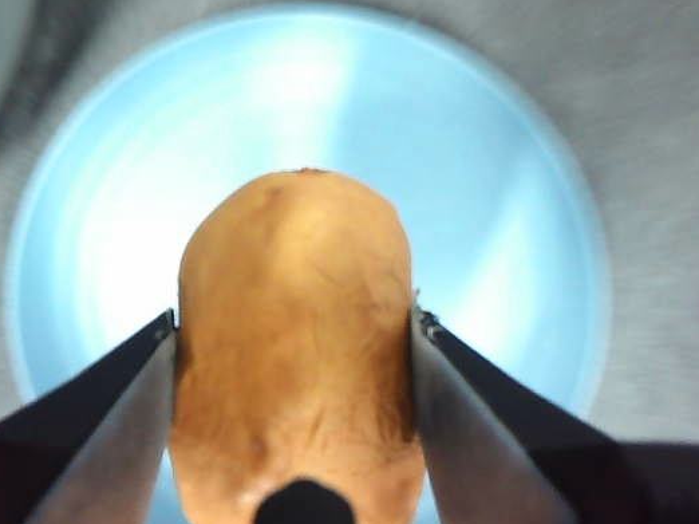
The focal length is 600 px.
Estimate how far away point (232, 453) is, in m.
0.105
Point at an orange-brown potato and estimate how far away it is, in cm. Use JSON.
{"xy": [293, 383], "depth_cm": 10.3}
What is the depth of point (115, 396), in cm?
9.1
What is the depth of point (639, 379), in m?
0.200
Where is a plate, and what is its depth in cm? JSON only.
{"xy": [359, 93], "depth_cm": 20.4}
